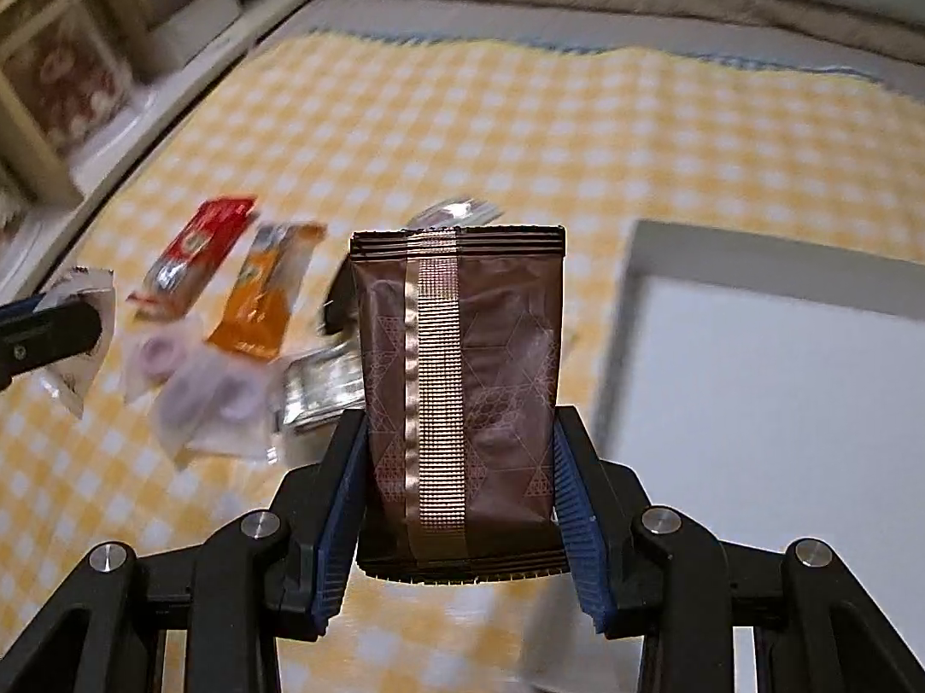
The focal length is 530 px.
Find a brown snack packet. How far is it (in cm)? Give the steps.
Location: (459, 310)
Edges: (366, 404), (554, 403)
Span in pixels = √((554 - 366)² + (404 - 403)²) = 188 px
Real span ≈ 3.8 cm
Distance = focal length × real span / span in pixels = 530 × 3.8 / 188 = 10.7 cm
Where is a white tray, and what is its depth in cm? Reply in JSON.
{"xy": [787, 391], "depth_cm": 26.8}
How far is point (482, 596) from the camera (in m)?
0.24
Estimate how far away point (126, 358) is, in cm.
35.5
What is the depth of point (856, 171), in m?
0.36
